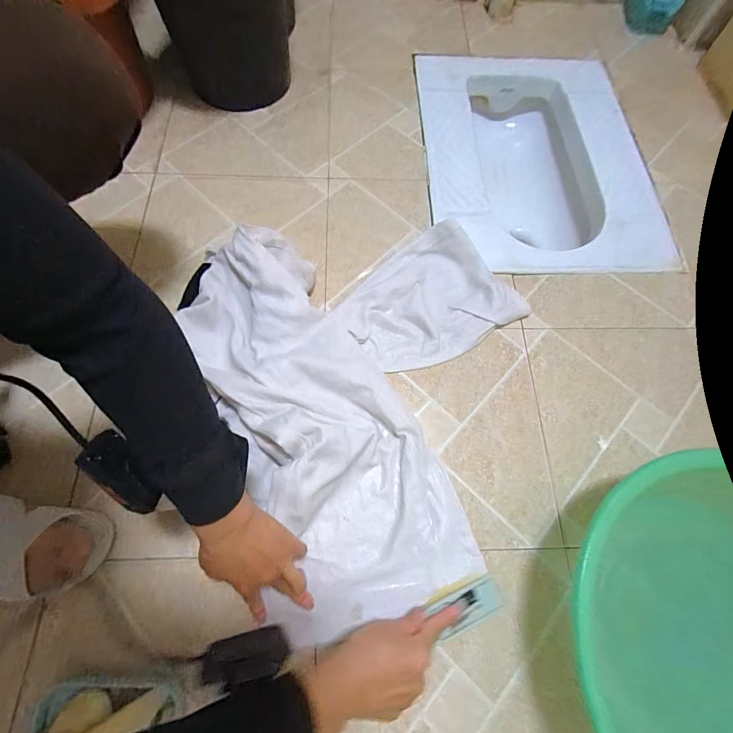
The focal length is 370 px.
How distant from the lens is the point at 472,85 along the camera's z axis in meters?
0.782

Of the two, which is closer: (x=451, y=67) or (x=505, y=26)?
(x=451, y=67)

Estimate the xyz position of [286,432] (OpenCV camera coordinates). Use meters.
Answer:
(-0.091, 0.075, 0.412)

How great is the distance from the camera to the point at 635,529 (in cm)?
43.8

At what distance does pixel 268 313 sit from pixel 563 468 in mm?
440

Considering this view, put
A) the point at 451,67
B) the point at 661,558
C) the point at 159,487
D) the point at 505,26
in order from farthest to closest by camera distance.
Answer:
the point at 505,26 → the point at 451,67 → the point at 661,558 → the point at 159,487

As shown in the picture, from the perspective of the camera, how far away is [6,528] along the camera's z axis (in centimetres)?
38.6

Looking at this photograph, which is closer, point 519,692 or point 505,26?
point 519,692

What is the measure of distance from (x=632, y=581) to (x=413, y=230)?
1.837 feet

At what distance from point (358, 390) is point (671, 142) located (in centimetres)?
78.7

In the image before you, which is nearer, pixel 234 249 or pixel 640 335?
pixel 234 249

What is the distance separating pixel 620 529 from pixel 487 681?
9.10 inches

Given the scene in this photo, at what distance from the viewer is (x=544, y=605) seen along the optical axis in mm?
420

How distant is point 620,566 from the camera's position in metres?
0.427

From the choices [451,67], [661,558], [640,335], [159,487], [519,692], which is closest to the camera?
[159,487]

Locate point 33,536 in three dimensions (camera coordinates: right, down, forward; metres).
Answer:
(-0.362, 0.185, 0.397)

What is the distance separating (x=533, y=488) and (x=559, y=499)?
0.034 m

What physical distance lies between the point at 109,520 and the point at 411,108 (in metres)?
0.827

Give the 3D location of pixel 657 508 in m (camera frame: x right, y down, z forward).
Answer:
(0.352, 0.172, 0.442)

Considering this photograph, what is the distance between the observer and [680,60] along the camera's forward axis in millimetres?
797

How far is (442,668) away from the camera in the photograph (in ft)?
1.285

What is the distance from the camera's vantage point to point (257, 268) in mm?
489

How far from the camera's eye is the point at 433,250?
583mm
